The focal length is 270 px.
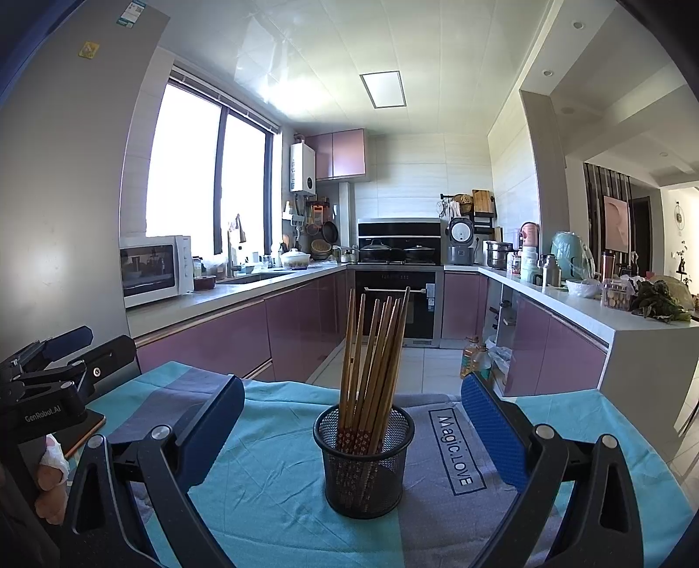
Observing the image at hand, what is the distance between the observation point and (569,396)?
339mm

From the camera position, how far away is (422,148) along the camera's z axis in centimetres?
248.0

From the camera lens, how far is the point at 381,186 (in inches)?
106.31

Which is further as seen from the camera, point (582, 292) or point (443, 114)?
point (443, 114)

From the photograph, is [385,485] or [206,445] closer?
[206,445]

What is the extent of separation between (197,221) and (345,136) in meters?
1.78

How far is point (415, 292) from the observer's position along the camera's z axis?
2.42m

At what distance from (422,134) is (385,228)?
1.17 m

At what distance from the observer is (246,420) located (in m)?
0.35

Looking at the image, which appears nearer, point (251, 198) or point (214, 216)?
point (214, 216)

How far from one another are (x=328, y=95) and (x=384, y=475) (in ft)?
8.38

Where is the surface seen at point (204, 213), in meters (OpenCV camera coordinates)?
(-1.076, -0.648, 1.660)

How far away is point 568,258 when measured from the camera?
1.16m

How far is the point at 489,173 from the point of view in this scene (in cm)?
232.8

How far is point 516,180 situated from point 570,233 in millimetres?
794

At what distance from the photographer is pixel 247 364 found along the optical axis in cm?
114.3

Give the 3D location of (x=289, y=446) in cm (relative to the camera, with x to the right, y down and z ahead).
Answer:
(-8.0, 18.4, 30.0)

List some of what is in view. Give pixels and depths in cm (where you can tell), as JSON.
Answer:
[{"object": "chopsticks", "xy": [376, 350]}, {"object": "cloth", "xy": [271, 485], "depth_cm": 23.2}, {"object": "mesh cup", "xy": [364, 463]}]
